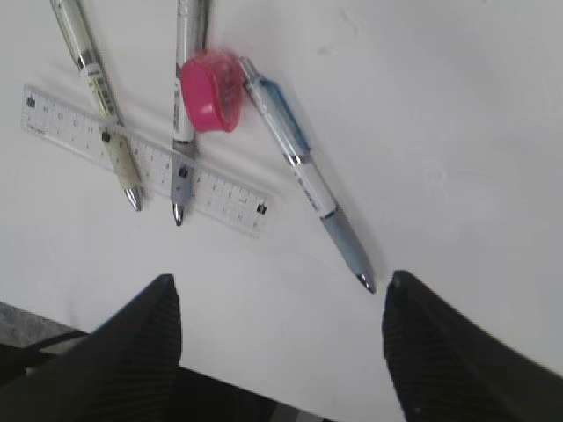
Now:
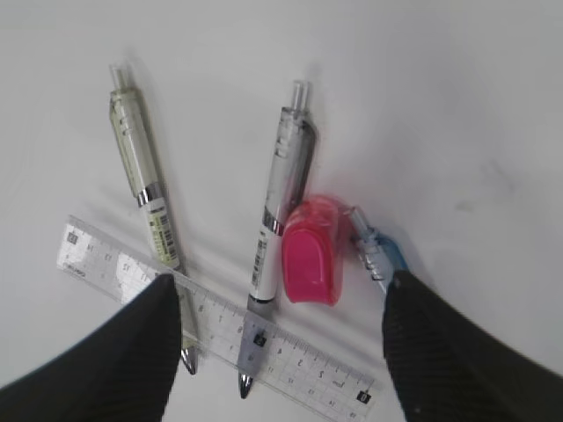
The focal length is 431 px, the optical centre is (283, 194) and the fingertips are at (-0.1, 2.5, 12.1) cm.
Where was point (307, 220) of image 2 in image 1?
[199, 59]
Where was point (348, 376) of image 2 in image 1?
[249, 194]
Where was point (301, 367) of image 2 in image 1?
[215, 191]
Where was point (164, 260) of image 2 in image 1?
[104, 115]
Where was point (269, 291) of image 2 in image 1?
[187, 133]
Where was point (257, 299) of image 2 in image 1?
[178, 140]
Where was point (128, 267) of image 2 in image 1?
[77, 123]
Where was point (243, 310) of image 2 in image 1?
[168, 150]
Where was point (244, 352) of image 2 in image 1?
[173, 185]
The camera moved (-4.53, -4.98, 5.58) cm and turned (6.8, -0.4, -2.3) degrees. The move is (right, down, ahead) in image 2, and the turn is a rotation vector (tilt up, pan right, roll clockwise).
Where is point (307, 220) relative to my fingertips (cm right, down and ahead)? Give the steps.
In image 1: (199, 59)
Lens distortion: small
With the camera's turn undone = (199, 59) rotated by (-6.8, 0.4, 2.3) degrees = (209, 110)
Disparity in y = 110 - 220 = -110 px
Pixels from centre = 110 - 194 = -84 px
Depth = (focal length * move down - pixels from centre * move ahead) / disparity = (431 * (-4.98) - (-84) * 5.58) / (-110) = (-2146.38 - (-468.72)) / (-110) = -1677.66 / (-110) = 15.3 cm
Right of the camera = (x - centre x) * depth / focal length = (307 - 283) * 15.3 / 431 = 0.9 cm
Down from the camera = (y - centre y) * depth / focal length = (220 - 194) * 15.3 / 431 = 0.9 cm
Offset = (right, down, depth) - fingertips = (0.9, 0.9, 15.3) - (-0.1, 2.5, 12.1) = (1.0, -1.6, 3.2) cm
Is that point where the fingertips would close? no
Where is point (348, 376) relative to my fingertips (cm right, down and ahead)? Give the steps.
In image 1: (249, 194)
Lens distortion: small
With the camera's turn undone = (249, 194) rotated by (-6.8, 0.4, 2.3) degrees = (251, 244)
Disparity in y = 244 - 376 = -132 px
Pixels from centre = 244 - 194 = 50 px
Depth = (focal length * move down - pixels from centre * move ahead) / disparity = (431 * (-4.98) - 50 * 5.58) / (-132) = (-2146.38 - 279) / (-132) = -2425.38 / (-132) = 18.4 cm
Right of the camera = (x - centre x) * depth / focal length = (348 - 283) * 18.4 / 431 = 2.8 cm
Down from the camera = (y - centre y) * depth / focal length = (376 - 194) * 18.4 / 431 = 7.8 cm
Offset = (right, down, depth) - fingertips = (2.8, 7.8, 18.4) - (-0.1, 2.5, 12.1) = (2.9, 5.3, 6.3) cm
Is that point where the fingertips would close? no
